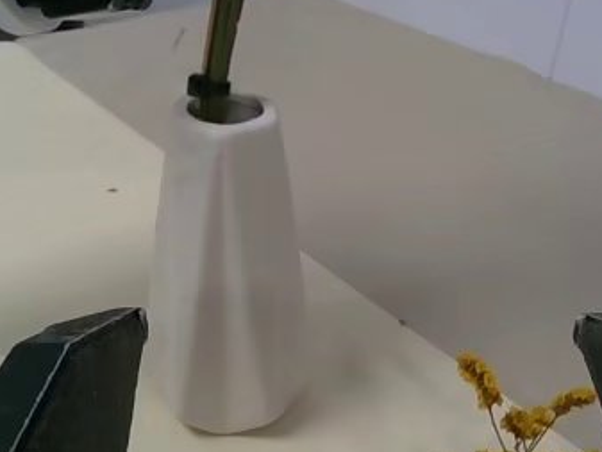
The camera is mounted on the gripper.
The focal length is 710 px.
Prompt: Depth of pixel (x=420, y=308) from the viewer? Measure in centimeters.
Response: As far as I can tell, pixel (x=420, y=308) is 40.8 cm from the camera.

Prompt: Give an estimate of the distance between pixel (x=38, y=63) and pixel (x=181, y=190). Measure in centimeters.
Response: distance from pixel (x=38, y=63) to pixel (x=181, y=190) is roughly 51.8 cm

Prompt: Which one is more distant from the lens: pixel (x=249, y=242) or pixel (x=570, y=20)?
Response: Of pixel (x=249, y=242) and pixel (x=570, y=20), the camera is farther from pixel (x=570, y=20).

